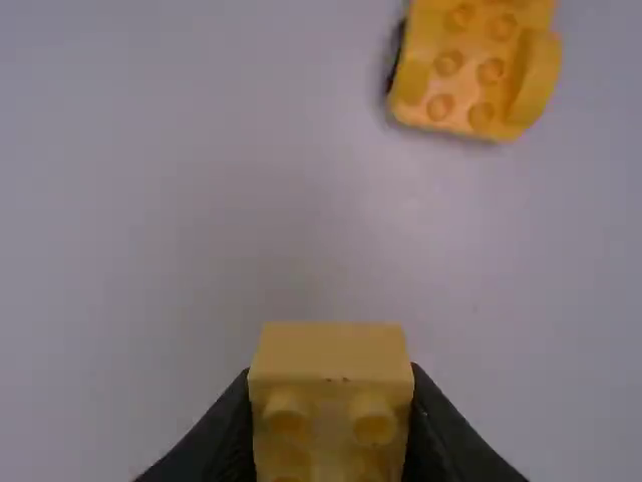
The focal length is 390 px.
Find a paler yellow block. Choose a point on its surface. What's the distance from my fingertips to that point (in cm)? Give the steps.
Where the fingertips would meet: pixel (331, 387), depth ≈ 9.5 cm
Paler yellow block: pixel (333, 384), depth ≈ 7.3 cm
Ahead = object depth - fingertip depth = 7.3 - 9.5 = -2.2 cm
Right of the fingertips ≈ 0.0 cm
Down from the fingertips ≈ -0.8 cm
Straight-line distance = sqrt(ahead^2 + right^2 + down^2) = sqrt((-2.2)^2 + 0.0^2 + (-0.8)^2) = 2.3 cm
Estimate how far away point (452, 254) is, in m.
0.177
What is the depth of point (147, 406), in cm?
19.0
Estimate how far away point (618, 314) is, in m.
0.181
